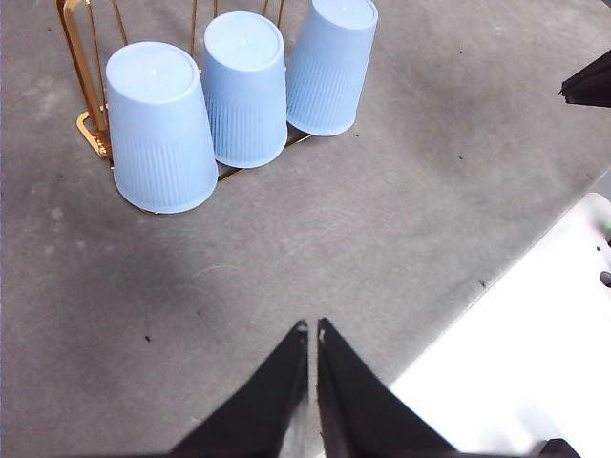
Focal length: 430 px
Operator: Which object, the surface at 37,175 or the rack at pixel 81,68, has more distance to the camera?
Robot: surface at 37,175
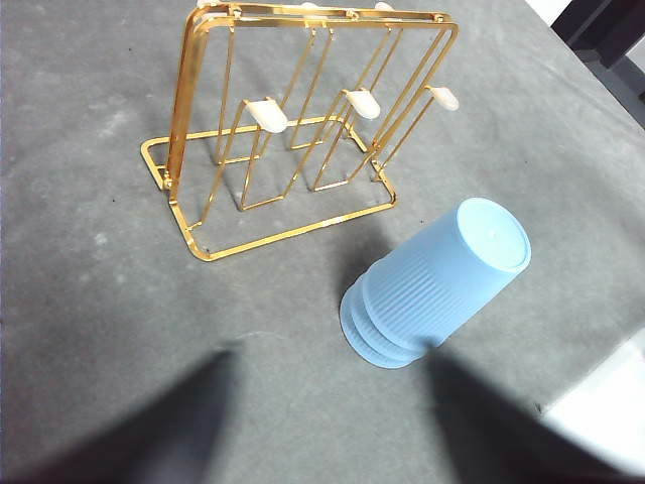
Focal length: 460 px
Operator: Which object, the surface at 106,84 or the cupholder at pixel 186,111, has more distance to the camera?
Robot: surface at 106,84
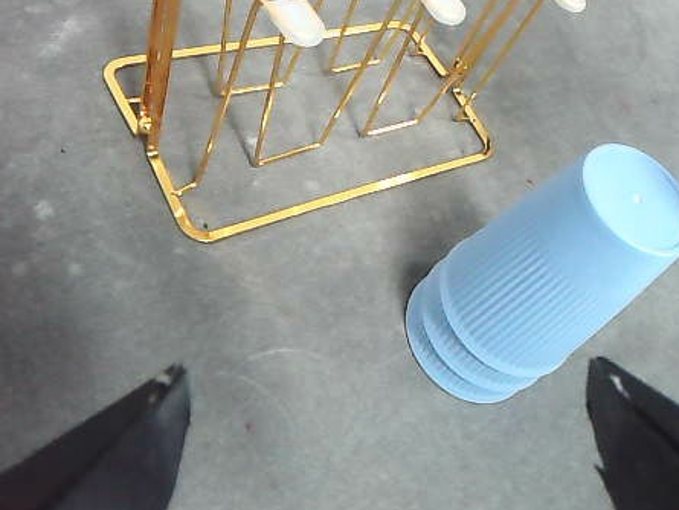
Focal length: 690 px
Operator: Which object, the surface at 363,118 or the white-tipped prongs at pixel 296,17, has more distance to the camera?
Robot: surface at 363,118
